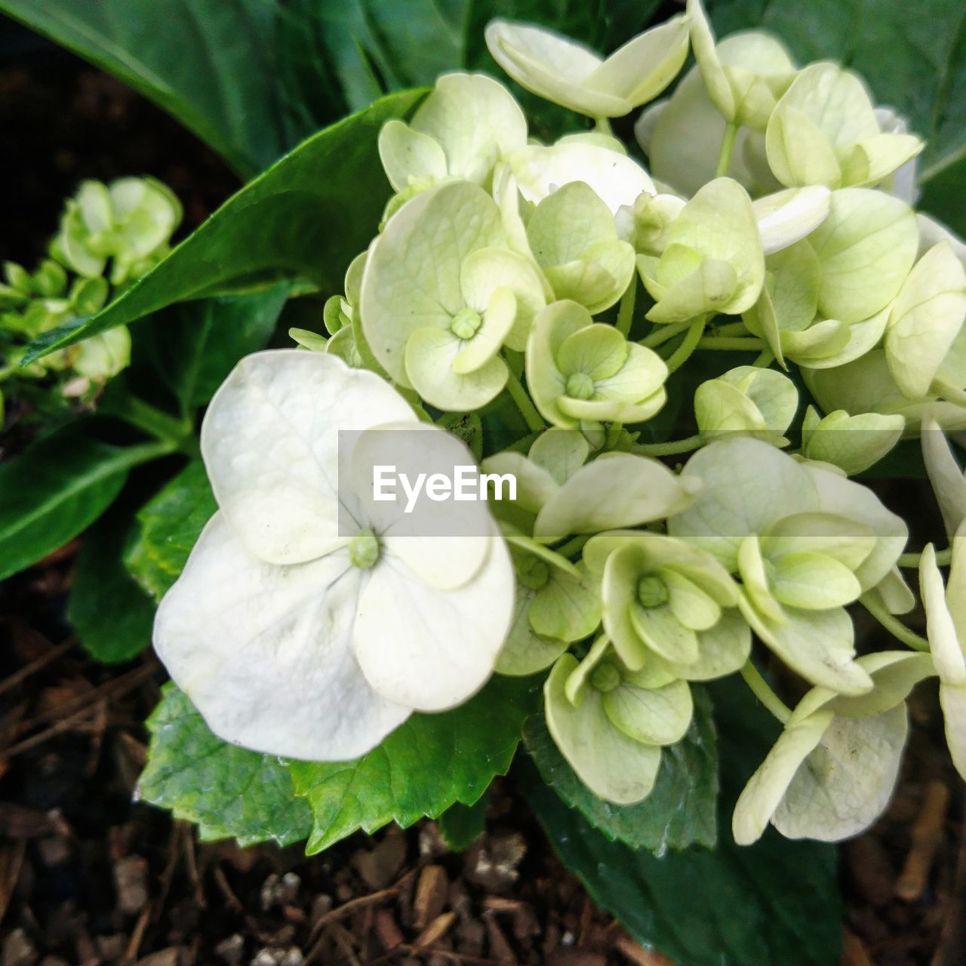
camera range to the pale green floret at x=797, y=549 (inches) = 6
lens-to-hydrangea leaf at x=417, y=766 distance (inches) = 7
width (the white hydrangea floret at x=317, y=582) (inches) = 2
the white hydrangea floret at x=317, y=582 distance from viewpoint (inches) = 6
